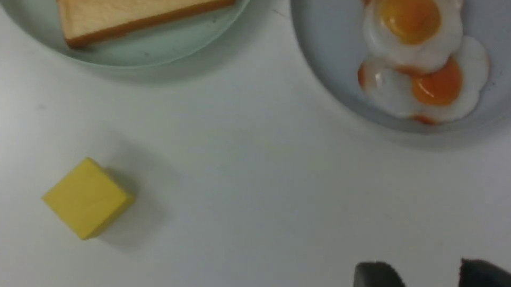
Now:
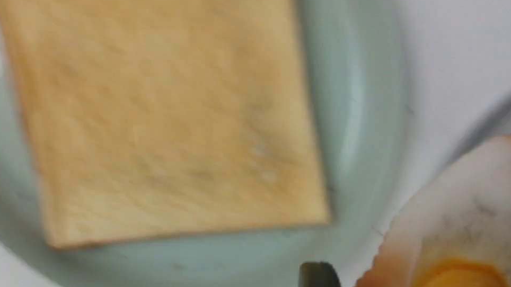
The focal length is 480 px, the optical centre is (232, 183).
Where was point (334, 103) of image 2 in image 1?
out of view
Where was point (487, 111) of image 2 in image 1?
out of view
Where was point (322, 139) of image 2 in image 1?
out of view
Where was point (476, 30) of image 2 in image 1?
out of view
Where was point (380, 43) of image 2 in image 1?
out of view
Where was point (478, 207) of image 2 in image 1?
out of view
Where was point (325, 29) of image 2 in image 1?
out of view
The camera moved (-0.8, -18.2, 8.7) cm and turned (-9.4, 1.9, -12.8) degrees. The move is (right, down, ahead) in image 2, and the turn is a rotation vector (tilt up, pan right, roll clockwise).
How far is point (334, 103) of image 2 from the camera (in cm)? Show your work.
Match in image 1: out of view, so can't triangulate
Depth by eye ≈ 20.6 cm
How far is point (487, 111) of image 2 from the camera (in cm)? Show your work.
Match in image 1: out of view, so can't triangulate
Depth by eye ≈ 21.8 cm
